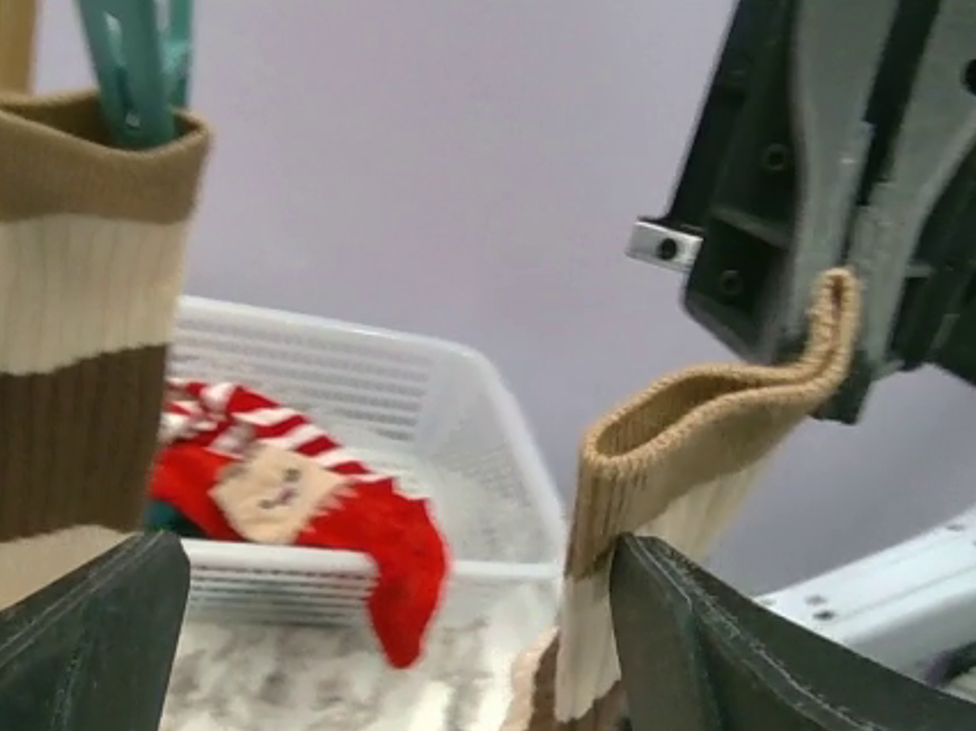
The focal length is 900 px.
Q1. What side-to-side motion aligns the claw with the tan sock at column 12, row 354? (Unit: inches) Return JSON. Count right as positive.
A1. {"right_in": -3.7}

Q2. how much further does the gripper need to advance to be level with the tan sock at column 12, row 354
(Unit: inches) Return JSON.
A2. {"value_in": 2.8}

